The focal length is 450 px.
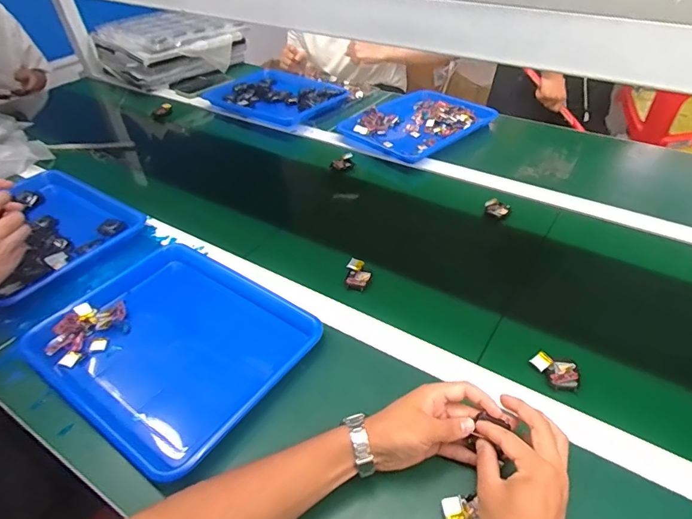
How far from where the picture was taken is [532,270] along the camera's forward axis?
0.75m

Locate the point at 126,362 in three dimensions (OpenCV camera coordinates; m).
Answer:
(-0.278, 0.131, 0.609)

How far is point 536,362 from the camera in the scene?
529 millimetres

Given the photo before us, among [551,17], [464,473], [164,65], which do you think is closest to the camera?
[551,17]

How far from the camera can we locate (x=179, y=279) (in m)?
0.71

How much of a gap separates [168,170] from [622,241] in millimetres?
1343

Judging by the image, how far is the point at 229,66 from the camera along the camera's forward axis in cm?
137.5

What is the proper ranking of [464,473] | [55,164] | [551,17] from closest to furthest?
1. [551,17]
2. [464,473]
3. [55,164]

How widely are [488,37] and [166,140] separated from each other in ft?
4.28

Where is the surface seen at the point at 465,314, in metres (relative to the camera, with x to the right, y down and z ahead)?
(0.166, 0.076, 0.612)

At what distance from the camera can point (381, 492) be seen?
449mm

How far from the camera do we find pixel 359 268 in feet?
2.25

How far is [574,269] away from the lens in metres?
0.71

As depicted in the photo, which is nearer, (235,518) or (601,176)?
(235,518)

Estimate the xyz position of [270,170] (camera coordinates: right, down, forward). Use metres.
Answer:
(-0.267, -0.323, 1.678)

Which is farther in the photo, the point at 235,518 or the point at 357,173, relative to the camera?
the point at 357,173

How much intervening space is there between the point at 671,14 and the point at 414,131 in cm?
76.8

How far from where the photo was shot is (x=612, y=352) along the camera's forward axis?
2.313 ft

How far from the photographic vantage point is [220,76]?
1352 millimetres

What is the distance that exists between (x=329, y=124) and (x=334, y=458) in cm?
85.9

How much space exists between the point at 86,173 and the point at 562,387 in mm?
1161

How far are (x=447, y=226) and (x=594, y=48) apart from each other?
20.52 inches

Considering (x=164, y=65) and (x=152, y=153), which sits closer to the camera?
(x=164, y=65)
